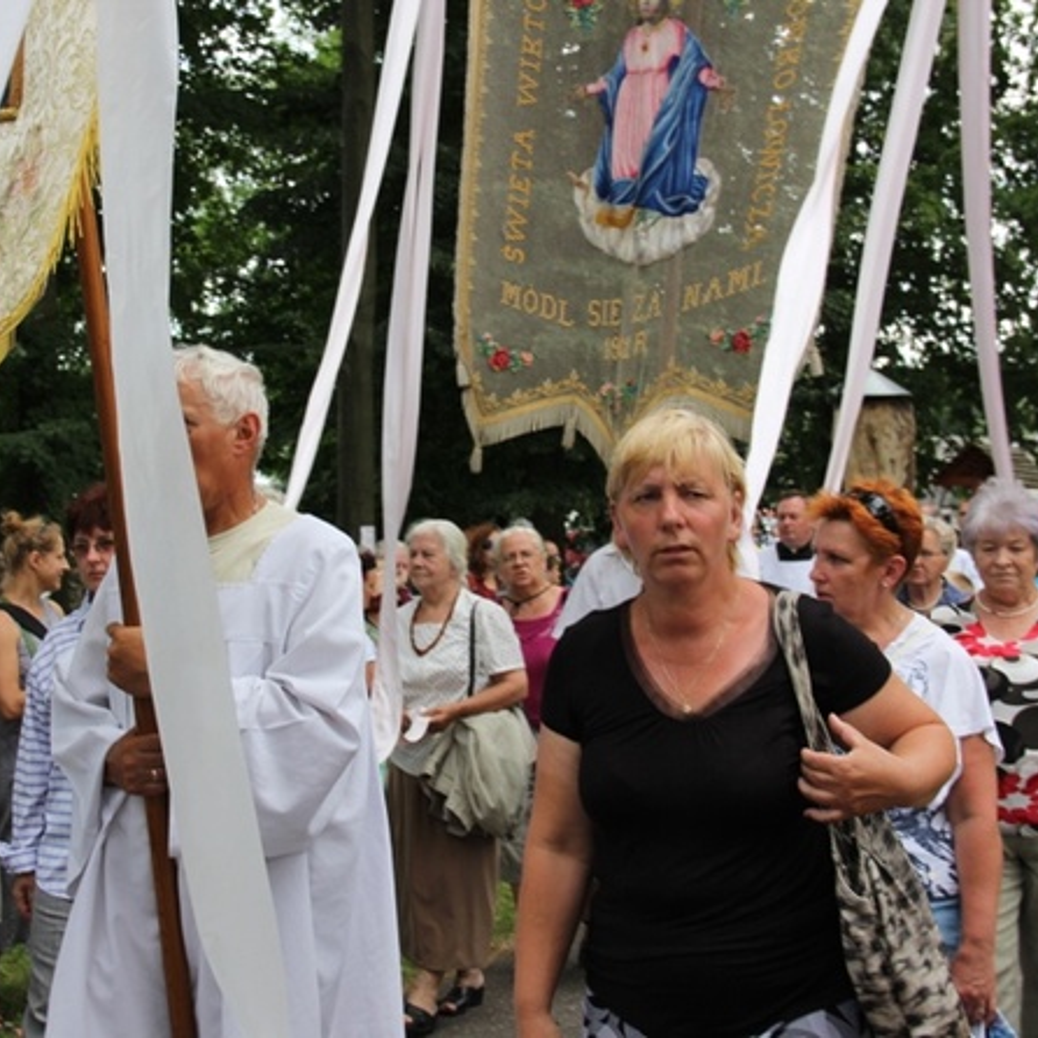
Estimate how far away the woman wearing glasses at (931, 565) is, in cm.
711.3
